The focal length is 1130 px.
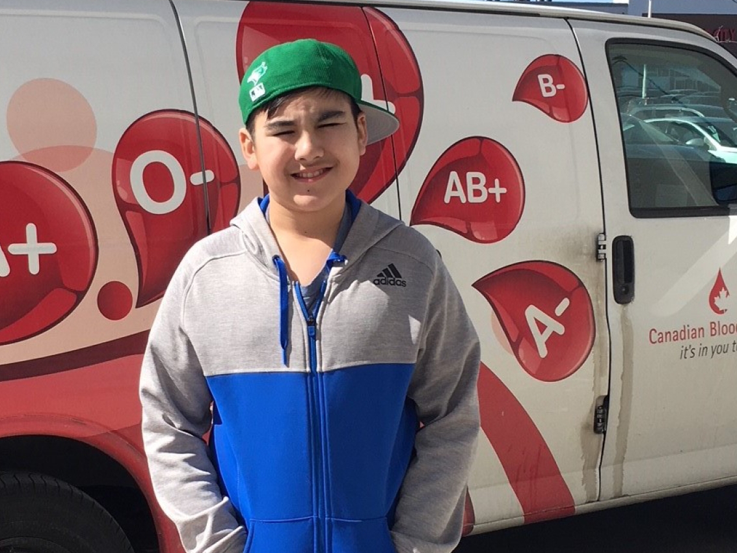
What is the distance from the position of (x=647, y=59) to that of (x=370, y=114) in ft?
8.28

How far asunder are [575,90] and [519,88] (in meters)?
0.26

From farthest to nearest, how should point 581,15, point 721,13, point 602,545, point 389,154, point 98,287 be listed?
point 721,13 → point 602,545 → point 581,15 → point 389,154 → point 98,287

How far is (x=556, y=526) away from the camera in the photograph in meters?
5.08

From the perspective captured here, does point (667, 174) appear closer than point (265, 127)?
No

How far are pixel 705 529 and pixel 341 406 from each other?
375 cm

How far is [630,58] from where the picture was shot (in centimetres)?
414

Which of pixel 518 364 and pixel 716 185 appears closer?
pixel 518 364

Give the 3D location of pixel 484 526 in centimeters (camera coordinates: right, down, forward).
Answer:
(36, 79, 364)

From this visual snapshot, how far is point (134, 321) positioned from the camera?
115 inches

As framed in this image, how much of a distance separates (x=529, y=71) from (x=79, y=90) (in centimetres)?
157

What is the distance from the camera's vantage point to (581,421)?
12.6 feet

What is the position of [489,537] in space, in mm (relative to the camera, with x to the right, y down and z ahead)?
(516, 1122, 4943)

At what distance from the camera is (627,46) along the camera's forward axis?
4.14 meters

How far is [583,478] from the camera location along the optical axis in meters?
3.91

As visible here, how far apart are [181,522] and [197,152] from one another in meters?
1.45

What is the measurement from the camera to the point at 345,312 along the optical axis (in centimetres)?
181

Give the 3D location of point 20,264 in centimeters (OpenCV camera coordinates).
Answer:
(-85, -3, 272)

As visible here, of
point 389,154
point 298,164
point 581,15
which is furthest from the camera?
point 581,15

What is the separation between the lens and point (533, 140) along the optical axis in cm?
373

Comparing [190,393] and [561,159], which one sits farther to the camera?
[561,159]

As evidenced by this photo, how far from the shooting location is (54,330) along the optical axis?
2782 mm

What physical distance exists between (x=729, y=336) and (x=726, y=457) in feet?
1.56
